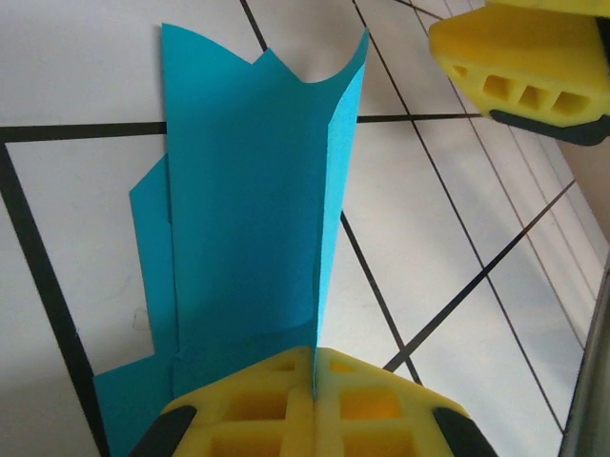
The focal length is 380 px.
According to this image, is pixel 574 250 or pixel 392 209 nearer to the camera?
pixel 392 209

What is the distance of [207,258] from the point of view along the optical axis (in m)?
0.102

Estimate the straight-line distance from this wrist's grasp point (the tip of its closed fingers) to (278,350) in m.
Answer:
0.015

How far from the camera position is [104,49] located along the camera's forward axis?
4.19 inches

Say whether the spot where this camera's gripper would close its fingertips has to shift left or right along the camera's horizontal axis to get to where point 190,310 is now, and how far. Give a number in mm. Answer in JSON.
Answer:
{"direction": "left", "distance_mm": 30}

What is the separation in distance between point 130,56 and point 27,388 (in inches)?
3.59

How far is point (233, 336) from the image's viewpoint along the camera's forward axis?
99mm

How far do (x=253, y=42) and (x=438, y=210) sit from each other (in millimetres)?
127

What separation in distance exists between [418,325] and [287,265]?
0.073 metres

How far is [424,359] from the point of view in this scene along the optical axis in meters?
0.152

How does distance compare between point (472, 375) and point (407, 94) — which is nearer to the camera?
point (472, 375)

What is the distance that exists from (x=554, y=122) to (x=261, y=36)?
0.389ft

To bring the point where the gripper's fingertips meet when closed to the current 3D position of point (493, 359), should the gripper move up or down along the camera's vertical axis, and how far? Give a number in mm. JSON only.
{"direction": "down", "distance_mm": 31}

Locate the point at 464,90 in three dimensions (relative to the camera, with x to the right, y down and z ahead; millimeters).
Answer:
(62, -54, 144)

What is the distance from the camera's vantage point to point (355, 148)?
0.173m

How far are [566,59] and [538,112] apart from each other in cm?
1.8

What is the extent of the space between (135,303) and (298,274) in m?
0.048

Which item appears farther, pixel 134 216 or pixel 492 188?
pixel 492 188

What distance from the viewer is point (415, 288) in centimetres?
16.5

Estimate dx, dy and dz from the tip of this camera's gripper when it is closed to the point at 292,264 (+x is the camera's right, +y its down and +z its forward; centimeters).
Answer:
(-0.5, -2.4, 2.3)

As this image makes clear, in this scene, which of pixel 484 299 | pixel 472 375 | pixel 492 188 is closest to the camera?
pixel 472 375

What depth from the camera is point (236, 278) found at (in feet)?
0.347

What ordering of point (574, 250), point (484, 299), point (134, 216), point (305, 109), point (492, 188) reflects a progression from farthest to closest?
1. point (574, 250)
2. point (492, 188)
3. point (484, 299)
4. point (305, 109)
5. point (134, 216)

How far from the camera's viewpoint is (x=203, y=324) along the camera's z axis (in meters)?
0.095

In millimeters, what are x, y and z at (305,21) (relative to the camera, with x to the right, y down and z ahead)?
(1, -103, 184)

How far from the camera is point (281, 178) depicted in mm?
125

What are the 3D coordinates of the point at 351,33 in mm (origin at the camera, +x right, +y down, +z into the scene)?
(27, -112, 213)
